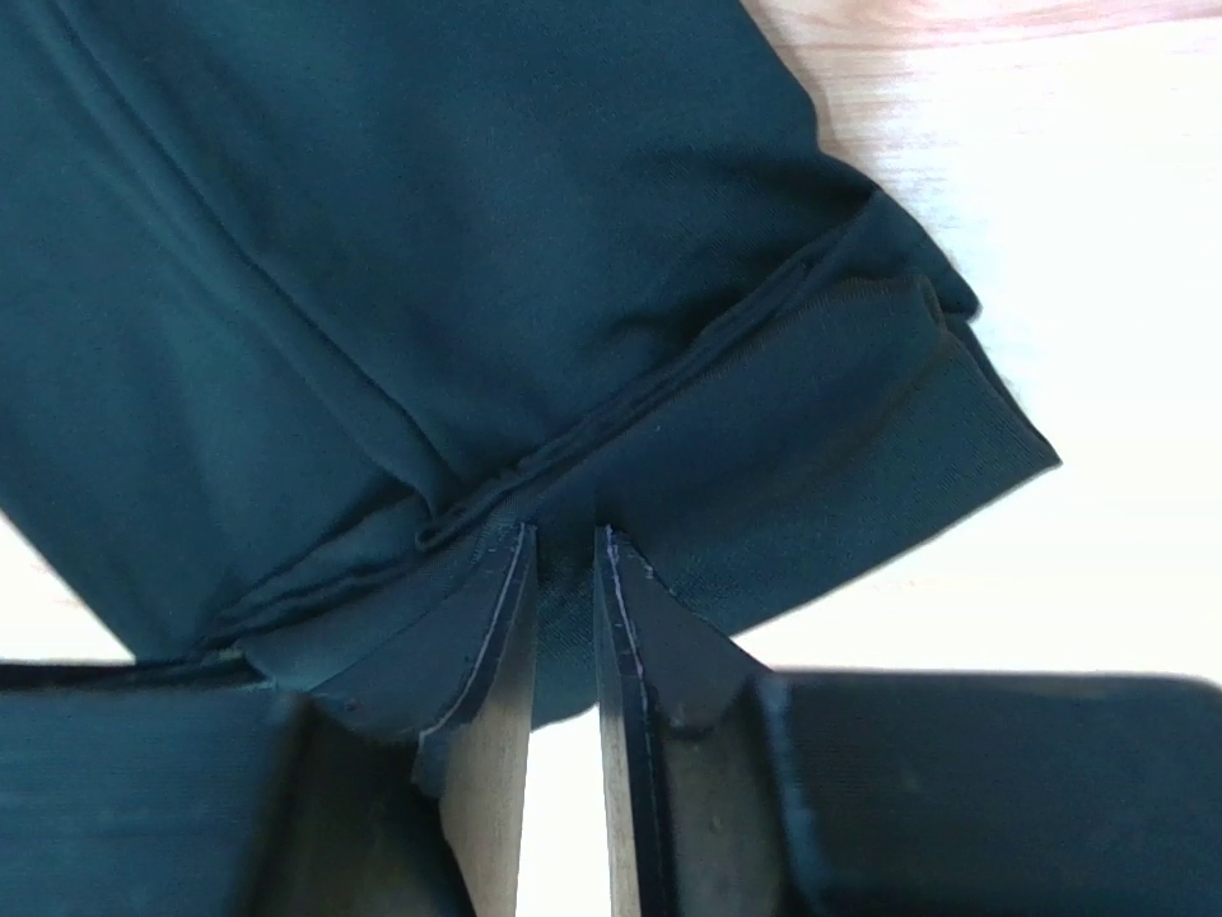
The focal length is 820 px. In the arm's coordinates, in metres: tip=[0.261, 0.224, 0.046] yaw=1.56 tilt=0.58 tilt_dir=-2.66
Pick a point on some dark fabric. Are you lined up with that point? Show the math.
Dark fabric: pixel (329, 284)
Where the gripper would land: (584, 515)
Error right in the image ≈ -0.058 m
Error up in the image ≈ 0.041 m
Image right, in the arm's axes = (cos(yaw), sin(yaw)) = (cos(1.56), sin(1.56)) = (0.011, 1.000)
Image up, in the arm's axes = (-sin(yaw), cos(yaw)) = (-1.000, 0.011)
Move = error right × image right + error up × image up = -0.058 × (0.011, 1.000) + 0.041 × (-1.000, 0.011) = (-0.042, -0.058) m
Target = tip + move = (0.261, 0.224) + (-0.042, -0.058) = (0.219, 0.166) m
Distance to move = √((-0.042)² + (-0.058)²) = 0.072 m
Lined up (within 0.02 m)? 0.072 ≥ 0.02, so no
